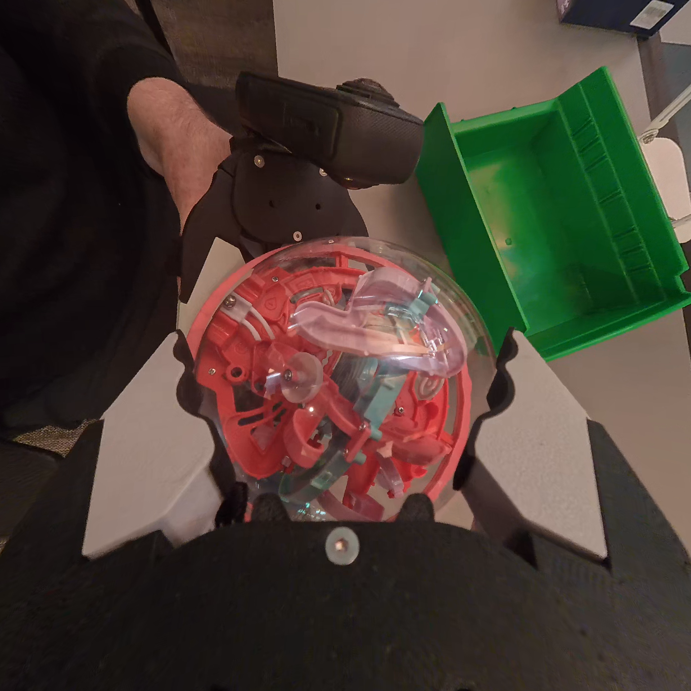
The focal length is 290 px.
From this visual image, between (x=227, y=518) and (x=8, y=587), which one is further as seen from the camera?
(x=227, y=518)

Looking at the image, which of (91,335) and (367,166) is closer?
(367,166)

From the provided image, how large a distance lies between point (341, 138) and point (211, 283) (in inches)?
4.03

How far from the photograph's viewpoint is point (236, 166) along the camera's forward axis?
151 mm

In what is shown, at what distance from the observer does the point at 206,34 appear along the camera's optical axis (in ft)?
3.607

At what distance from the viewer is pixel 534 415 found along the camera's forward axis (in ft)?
0.262

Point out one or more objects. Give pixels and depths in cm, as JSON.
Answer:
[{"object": "open green plastic bin", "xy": [553, 224], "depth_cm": 41.3}, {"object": "pale tabletop", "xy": [374, 48], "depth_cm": 39.9}]

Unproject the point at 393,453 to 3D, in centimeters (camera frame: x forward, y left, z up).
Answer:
(13.2, -2.2, -4.9)

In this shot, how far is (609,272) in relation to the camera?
1.221 feet

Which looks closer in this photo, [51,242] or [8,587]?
[8,587]

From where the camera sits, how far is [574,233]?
15.79 inches

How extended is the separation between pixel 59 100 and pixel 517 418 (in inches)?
15.48

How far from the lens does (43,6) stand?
0.665 feet

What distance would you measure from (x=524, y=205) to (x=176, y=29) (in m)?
1.488

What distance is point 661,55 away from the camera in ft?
1.549

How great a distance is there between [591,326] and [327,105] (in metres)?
0.378

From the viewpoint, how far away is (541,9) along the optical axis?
17.56 inches

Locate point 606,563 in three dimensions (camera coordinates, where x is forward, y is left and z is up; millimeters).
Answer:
(51, -46, -39)
